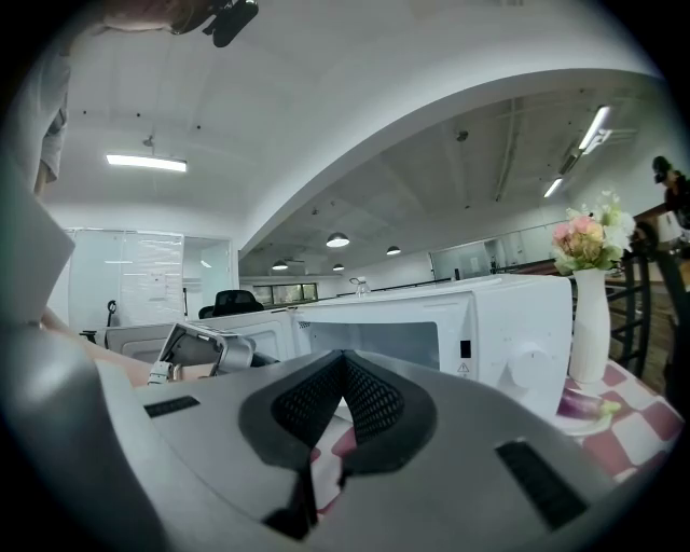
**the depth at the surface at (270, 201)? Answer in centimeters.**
203.6 cm.

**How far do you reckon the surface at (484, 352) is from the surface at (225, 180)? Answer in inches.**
137.5 in.

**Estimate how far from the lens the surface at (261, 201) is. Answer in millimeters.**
2215 mm.

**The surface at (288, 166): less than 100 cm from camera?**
No.

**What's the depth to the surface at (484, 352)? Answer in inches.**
4.7 in.

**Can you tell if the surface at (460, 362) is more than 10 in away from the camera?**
No.

